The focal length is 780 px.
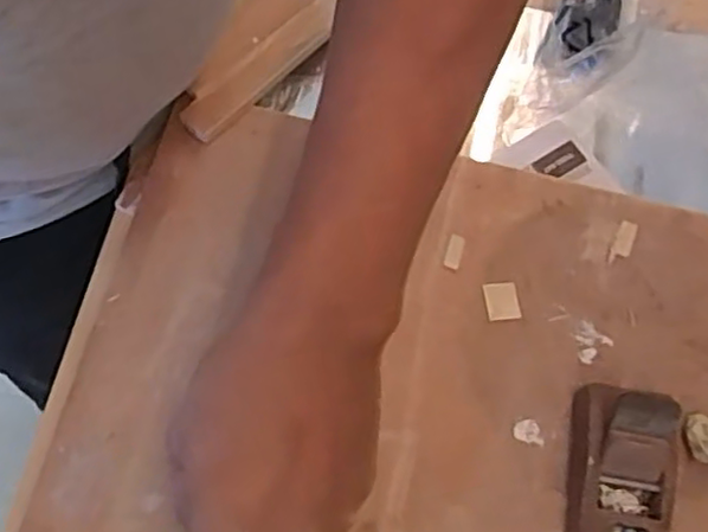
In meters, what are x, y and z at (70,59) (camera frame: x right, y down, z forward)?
(-0.112, -0.081, 0.295)

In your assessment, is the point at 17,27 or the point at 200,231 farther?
the point at 200,231

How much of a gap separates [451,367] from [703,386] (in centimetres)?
14.0

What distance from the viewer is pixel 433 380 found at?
17.56 inches

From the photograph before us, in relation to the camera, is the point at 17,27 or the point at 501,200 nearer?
the point at 17,27

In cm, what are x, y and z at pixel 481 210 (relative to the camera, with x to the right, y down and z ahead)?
(7.6, -3.4, 48.4)

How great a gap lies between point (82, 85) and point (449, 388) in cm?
25.6

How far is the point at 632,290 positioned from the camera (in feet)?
1.55

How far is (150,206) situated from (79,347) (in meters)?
0.10

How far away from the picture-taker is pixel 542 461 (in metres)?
0.43

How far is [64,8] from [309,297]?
13.8 centimetres

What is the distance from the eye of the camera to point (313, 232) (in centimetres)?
29.8

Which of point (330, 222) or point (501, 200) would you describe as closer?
point (330, 222)

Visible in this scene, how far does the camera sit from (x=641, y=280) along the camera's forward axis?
0.47 m

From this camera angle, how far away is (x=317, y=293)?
291mm

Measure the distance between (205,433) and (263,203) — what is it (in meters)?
0.21

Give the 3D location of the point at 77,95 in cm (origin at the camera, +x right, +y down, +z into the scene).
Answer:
(-11.7, -7.2, 31.9)

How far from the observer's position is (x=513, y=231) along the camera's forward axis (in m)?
0.48

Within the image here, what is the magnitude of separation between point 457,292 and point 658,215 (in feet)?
0.44

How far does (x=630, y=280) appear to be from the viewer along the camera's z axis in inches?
18.70

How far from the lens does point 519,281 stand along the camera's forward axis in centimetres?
47.3
